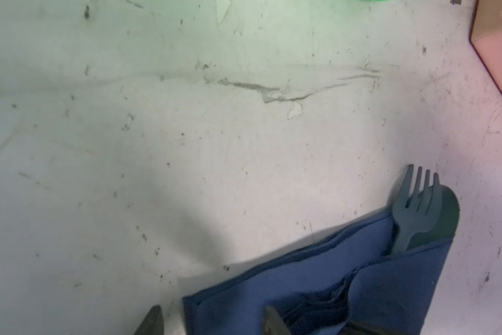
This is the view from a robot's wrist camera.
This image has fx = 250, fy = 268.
<question>For the utensils @ (x=422, y=225) to end up horizontally centred in the image, which way sideways does it need to move?</question>
<answer>left</answer>
<question>Are my jaws positioned on the left of the fork @ (x=416, y=202)?</question>
<answer>yes</answer>
<question>Would going 11 centimeters forward take the gripper's fingertips beyond the fork @ (x=416, y=202)?</question>
<answer>yes</answer>
